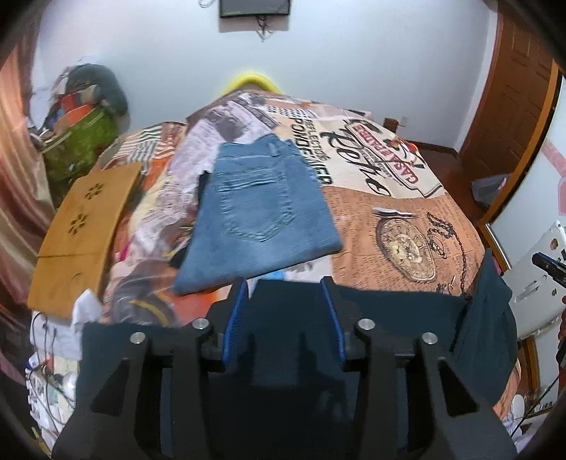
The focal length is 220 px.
* **camera-to-bed at 371,230 distance (cm):** 33
* **camera-to-dark teal pants at 406,318 distance (cm):** 20
* **camera-to-spot at pixel 233,316 distance (cm):** 8
* **camera-to-spot at pixel 427,117 distance (cm):** 145
* **camera-to-spot at pixel 177,98 distance (cm):** 113
* **camera-to-spot at pixel 310,173 distance (cm):** 36
* **the jeans at 261,219 range from camera (cm):** 32
* **the spot at pixel 143,137 depth (cm):** 72
